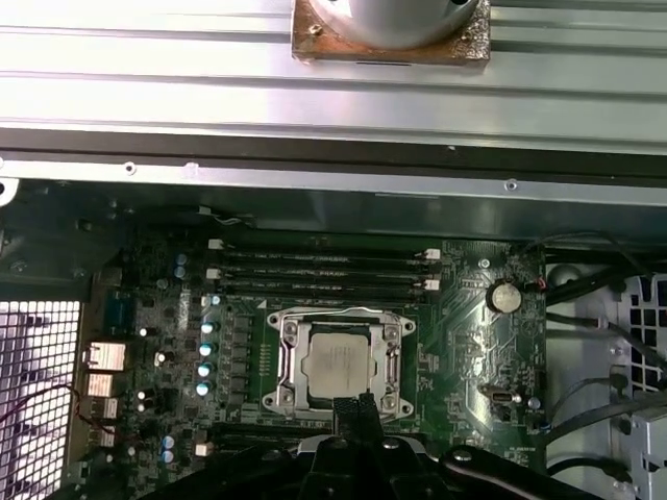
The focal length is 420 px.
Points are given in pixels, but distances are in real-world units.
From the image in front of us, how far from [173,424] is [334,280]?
148 mm

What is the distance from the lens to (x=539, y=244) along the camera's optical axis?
0.285 m

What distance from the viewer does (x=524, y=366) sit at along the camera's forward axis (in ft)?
0.933

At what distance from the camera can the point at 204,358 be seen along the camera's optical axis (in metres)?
0.288

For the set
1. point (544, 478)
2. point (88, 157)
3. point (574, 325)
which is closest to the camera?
point (544, 478)

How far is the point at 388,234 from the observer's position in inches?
11.28

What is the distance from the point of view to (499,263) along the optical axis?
0.960 ft

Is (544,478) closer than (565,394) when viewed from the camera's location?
Yes

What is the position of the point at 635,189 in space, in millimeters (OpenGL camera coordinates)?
(108, 23, -145)

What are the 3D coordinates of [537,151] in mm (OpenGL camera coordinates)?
(74, 37, -147)

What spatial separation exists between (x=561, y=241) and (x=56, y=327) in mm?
330

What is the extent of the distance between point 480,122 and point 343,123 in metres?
0.110

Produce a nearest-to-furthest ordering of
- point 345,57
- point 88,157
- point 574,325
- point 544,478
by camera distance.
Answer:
point 544,478 → point 88,157 → point 574,325 → point 345,57

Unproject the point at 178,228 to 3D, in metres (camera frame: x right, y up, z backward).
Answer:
(-0.110, 0.019, -0.297)

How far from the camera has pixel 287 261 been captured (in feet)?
0.961

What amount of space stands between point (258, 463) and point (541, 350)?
0.244 m

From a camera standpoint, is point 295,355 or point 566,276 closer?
point 295,355

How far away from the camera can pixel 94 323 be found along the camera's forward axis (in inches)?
10.57

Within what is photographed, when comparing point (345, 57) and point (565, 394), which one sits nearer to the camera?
point (565, 394)

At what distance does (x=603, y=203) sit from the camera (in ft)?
0.474

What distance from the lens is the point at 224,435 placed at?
0.911 ft

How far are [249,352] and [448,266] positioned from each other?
0.499ft

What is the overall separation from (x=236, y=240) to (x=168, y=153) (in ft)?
0.486
